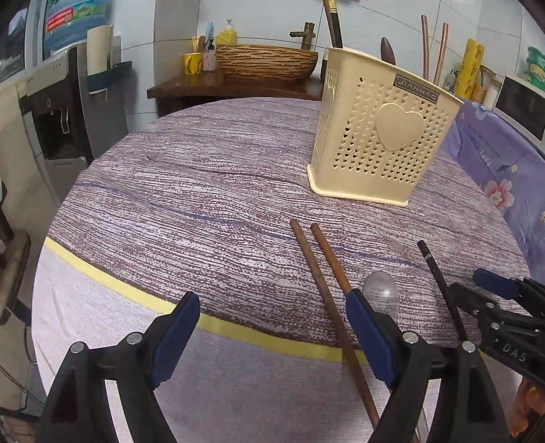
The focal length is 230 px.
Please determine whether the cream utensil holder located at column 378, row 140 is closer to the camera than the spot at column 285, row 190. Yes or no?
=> yes
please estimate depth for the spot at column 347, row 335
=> 0.133 m
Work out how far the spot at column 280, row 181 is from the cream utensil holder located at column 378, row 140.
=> 0.114 m
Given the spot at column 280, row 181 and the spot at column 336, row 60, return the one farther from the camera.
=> the spot at column 280, row 181
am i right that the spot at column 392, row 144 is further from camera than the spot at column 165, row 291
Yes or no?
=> yes
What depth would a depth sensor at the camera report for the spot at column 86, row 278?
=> 0.137 m
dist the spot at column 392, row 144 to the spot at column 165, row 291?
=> 0.239 m
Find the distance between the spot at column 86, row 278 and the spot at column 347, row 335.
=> 0.212 m
